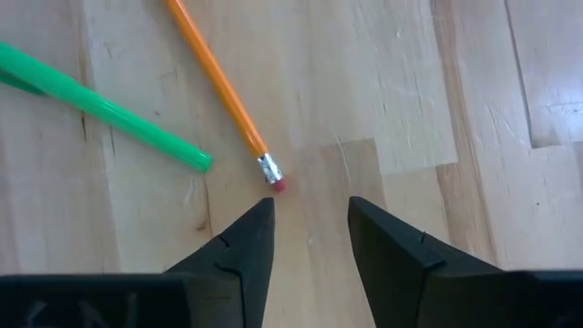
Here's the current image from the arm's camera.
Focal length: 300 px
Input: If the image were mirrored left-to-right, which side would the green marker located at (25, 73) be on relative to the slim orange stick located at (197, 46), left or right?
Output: right
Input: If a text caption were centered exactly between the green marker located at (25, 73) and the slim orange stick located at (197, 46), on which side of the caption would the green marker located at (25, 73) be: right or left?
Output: left
